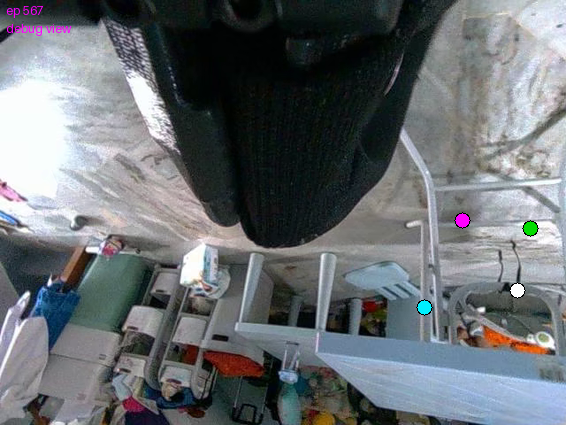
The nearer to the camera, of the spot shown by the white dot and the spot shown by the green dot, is the spot shown by the white dot.
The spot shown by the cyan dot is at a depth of 1054 mm.
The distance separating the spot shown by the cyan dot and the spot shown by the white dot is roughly 243 mm.
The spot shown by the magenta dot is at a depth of 1414 mm.
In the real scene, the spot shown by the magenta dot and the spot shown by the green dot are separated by 248 mm, point to point.
